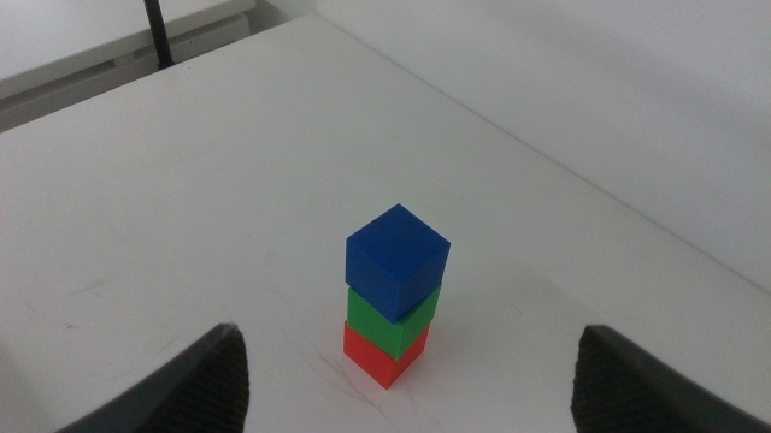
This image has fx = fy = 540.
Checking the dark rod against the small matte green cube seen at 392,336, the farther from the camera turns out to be the dark rod.
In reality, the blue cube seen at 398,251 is 66 mm wide.
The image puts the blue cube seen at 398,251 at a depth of 346 mm.
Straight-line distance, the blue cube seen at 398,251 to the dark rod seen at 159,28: 602 mm.
